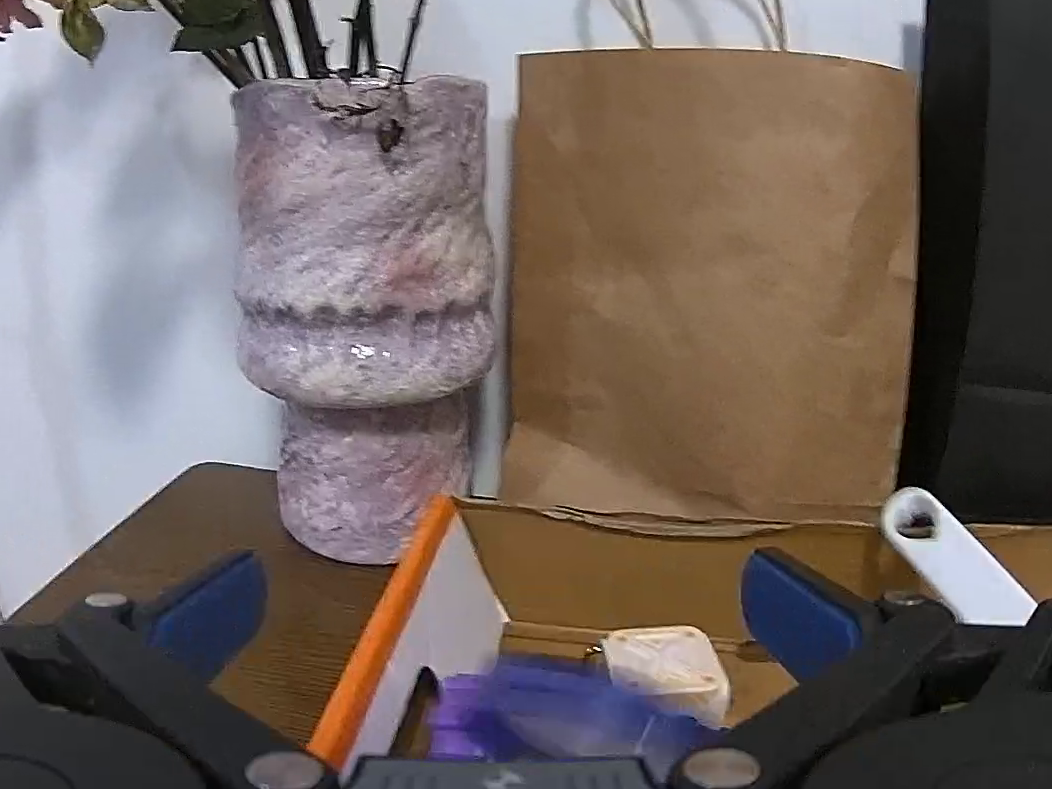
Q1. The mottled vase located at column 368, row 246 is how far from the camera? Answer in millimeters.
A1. ~314mm

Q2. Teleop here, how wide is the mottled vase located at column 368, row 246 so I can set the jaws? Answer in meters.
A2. ~0.124m

